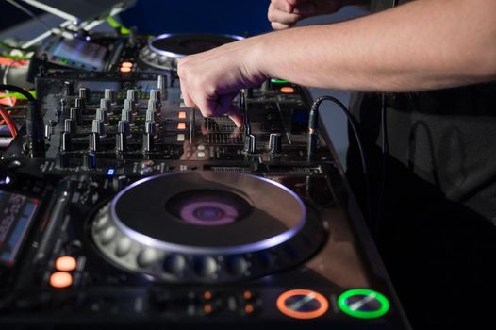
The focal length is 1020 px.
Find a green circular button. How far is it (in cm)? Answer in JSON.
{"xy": [363, 304], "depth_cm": 81.2}
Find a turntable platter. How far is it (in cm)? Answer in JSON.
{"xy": [206, 226], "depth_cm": 86.0}
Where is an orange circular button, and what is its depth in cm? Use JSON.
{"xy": [302, 304], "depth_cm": 80.5}
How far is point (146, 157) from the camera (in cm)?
106.1
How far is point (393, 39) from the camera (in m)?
0.89
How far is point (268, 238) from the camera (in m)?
0.85
